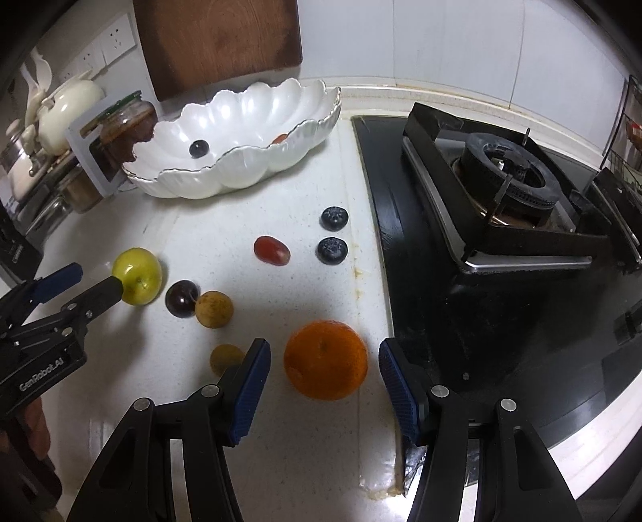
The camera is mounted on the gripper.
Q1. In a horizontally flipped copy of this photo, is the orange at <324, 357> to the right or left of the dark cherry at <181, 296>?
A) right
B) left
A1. B

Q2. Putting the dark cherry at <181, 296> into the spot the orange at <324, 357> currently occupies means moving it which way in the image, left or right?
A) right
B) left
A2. A

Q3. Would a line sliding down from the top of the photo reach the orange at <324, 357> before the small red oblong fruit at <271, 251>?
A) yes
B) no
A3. B

